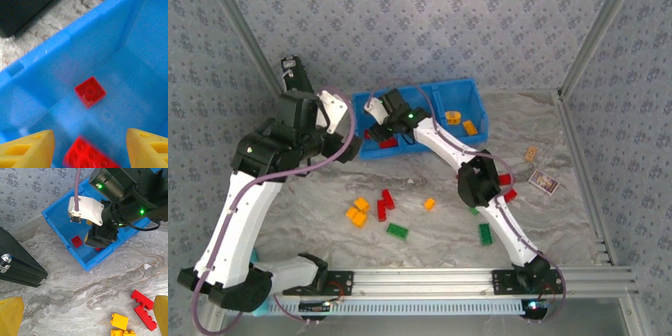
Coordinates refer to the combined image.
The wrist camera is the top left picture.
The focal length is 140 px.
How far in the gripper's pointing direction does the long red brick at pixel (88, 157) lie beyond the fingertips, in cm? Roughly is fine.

3 centimeters

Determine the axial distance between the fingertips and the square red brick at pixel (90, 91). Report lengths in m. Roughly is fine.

0.09 meters

